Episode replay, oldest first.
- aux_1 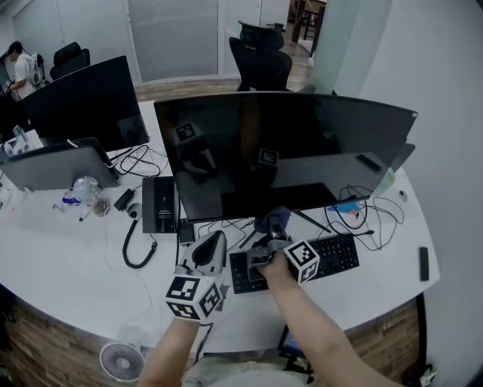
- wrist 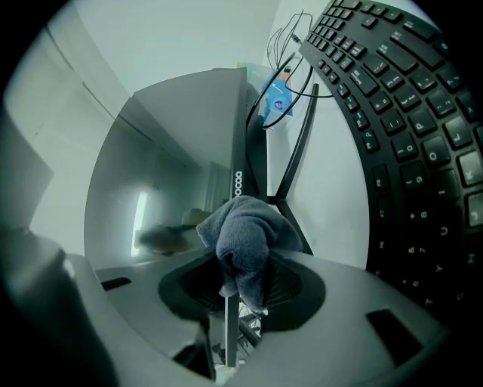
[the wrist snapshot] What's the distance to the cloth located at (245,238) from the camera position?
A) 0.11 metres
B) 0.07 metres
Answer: B
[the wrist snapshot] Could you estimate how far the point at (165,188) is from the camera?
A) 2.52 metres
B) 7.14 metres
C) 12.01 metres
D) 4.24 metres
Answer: A
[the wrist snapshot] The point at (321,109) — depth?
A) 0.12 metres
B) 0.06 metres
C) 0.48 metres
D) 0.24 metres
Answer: A
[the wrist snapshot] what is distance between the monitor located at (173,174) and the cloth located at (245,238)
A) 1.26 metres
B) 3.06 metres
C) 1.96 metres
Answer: B
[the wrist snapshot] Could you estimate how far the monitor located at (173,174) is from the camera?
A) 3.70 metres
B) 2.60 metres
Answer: B
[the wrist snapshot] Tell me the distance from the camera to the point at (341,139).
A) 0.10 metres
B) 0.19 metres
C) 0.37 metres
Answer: A
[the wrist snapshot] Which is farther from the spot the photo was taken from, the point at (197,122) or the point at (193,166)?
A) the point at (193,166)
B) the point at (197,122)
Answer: A
